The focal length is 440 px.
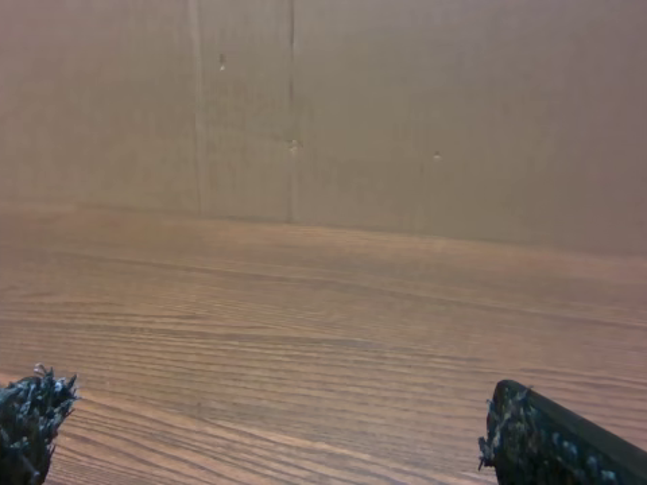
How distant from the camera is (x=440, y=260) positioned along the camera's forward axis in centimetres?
56.2

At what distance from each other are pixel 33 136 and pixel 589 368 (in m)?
0.818

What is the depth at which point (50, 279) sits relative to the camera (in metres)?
0.488

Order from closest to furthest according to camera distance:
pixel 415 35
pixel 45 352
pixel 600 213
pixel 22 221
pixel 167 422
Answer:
pixel 167 422, pixel 45 352, pixel 415 35, pixel 600 213, pixel 22 221

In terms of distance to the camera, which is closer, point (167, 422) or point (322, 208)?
point (167, 422)

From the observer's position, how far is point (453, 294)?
0.490 meters

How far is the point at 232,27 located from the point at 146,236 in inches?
12.16

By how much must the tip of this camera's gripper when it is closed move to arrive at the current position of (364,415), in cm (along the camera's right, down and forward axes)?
(4.0, 9.5, 23.6)

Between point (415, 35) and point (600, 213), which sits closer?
point (415, 35)

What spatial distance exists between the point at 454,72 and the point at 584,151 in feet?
0.598

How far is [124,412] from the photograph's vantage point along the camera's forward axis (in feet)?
1.046

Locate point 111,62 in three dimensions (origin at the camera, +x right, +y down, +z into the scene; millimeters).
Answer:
(-312, -265, 610)

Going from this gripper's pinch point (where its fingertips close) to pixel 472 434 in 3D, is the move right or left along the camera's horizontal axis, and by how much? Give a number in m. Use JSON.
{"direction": "right", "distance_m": 0.114}

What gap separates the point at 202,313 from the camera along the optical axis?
44.0 cm

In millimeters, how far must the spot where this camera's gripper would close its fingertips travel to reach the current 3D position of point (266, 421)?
248

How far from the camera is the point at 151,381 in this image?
34.9cm

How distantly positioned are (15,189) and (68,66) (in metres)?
0.263

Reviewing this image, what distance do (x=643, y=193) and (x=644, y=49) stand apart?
0.165 m

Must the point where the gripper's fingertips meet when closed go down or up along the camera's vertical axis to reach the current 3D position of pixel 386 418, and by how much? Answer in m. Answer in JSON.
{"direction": "down", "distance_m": 0.095}

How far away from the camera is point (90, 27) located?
1.948 feet

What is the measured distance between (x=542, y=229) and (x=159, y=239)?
515mm

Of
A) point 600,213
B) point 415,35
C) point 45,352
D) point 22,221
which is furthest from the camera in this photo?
point 22,221

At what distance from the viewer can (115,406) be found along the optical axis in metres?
0.324

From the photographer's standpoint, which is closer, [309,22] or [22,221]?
[309,22]

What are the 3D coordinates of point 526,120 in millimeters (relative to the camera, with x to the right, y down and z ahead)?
(243, -148, 552)

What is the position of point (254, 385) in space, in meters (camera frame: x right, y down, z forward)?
(-0.057, 0.117, 0.351)

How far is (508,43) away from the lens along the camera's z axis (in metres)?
0.522
